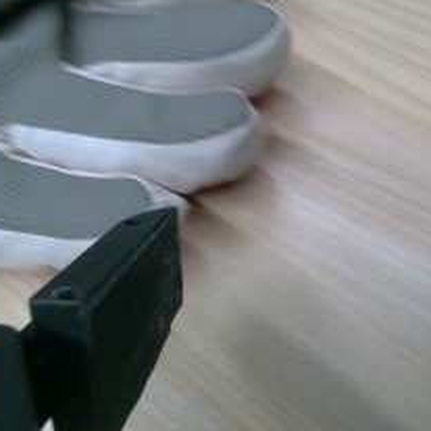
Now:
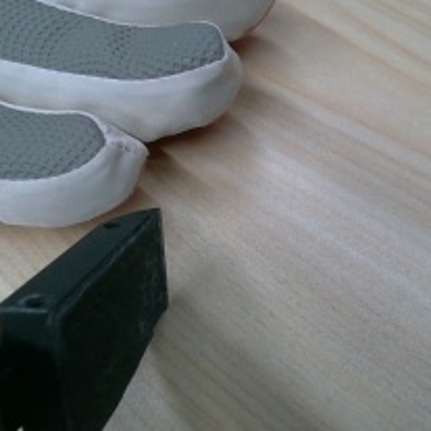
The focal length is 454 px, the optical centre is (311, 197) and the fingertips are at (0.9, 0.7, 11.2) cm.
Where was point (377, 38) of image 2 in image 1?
[381, 82]
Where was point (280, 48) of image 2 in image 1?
[293, 97]
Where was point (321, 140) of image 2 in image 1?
[336, 182]
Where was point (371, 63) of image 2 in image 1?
[376, 107]
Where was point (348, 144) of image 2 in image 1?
[361, 184]
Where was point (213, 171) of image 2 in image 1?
[243, 216]
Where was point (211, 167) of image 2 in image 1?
[241, 212]
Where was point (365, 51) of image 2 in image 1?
[370, 95]
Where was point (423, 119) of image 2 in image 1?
[426, 158]
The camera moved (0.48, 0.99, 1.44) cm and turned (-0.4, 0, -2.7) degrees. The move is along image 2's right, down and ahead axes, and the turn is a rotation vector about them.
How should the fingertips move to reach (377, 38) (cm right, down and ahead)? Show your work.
Same point in image 1: (381, 82)
Lens distortion: small
Corrected for the turn = (381, 82) rotated by (0.4, 0, 2.7) degrees = (387, 82)
Disparity in y = 82 - 38 = 44 px
Pixels from centre = 82 - 197 = -115 px
Depth = (focal length * move down - pixels from centre * move ahead) / disparity = (454 * 0.99 - (-115) * 1.44) / 44 = (449.46 - (-165.6)) / 44 = 615.06 / 44 = 14.0 cm
Right of the camera = (x - centre x) * depth / focal length = (377 - 311) * 14.0 / 454 = 2.0 cm
Down from the camera = (y - centre y) * depth / focal length = (38 - 197) * 14.0 / 454 = -4.9 cm
Offset = (right, down, depth) - fingertips = (2.0, -4.9, 14.0) - (0.9, 0.7, 11.2) = (1.1, -5.6, 2.8) cm
Would closing now pinch that exact spot? no
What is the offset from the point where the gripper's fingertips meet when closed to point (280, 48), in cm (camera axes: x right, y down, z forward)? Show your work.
Same point in image 1: (293, 97)
Lens distortion: small
Corrected for the turn = (293, 97) rotated by (0.4, 0, 2.7) degrees = (298, 93)
Disparity in y = 93 - 48 = 45 px
Pixels from centre = 93 - 197 = -104 px
Depth = (focal length * move down - pixels from centre * move ahead) / disparity = (454 * 0.99 - (-104) * 1.44) / 45 = (449.46 - (-149.76)) / 45 = 599.22 / 45 = 13.3 cm
Right of the camera = (x - centre x) * depth / focal length = (280 - 311) * 13.3 / 454 = -0.9 cm
Down from the camera = (y - centre y) * depth / focal length = (48 - 197) * 13.3 / 454 = -4.4 cm
Offset = (right, down, depth) - fingertips = (-0.9, -4.4, 13.3) - (0.9, 0.7, 11.2) = (-1.8, -5.1, 2.1) cm
Would closing now pinch that exact spot? no
